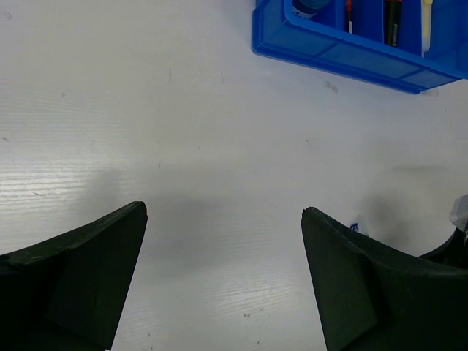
- Determine the axial distance between the fingertips and the blue tray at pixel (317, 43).
A. 10.4 in B. 21.1 in C. 5.1 in D. 2.5 in
- A. 10.4 in
- Determine how far the end effector tips are from the red pen at pixel (349, 14).
A. 16.7 in B. 8.6 in C. 4.4 in D. 32.4 in
- A. 16.7 in
- Is the blue tray on the gripper's line, within 2 in?
A. Yes B. No
- B. No
